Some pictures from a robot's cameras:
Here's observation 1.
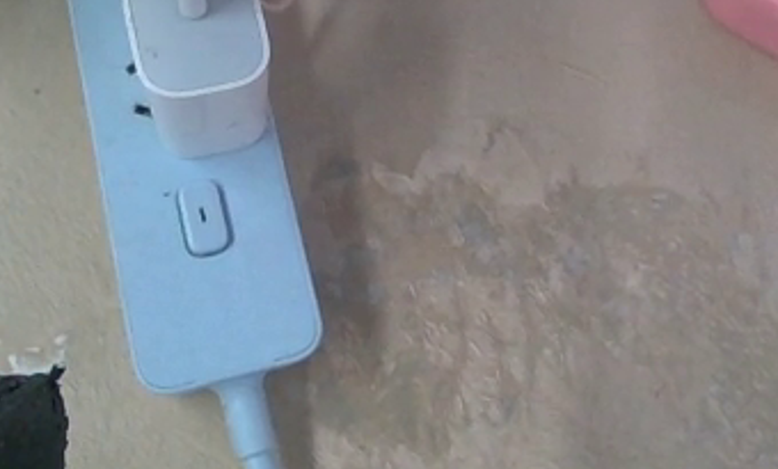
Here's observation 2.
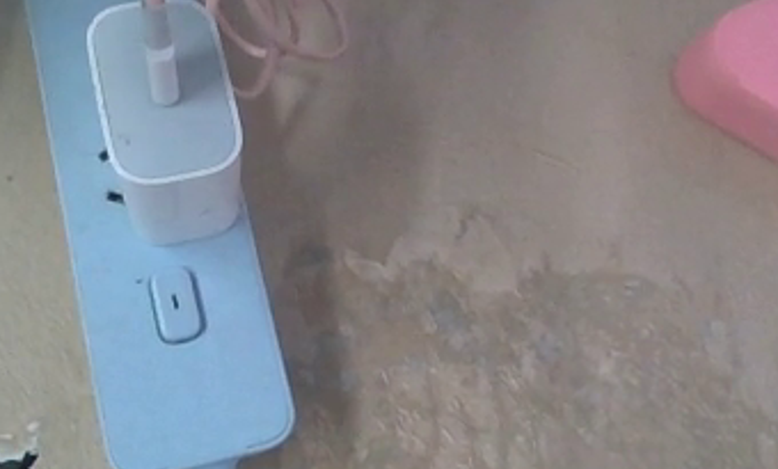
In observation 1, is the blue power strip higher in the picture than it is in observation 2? yes
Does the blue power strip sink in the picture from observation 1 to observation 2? yes
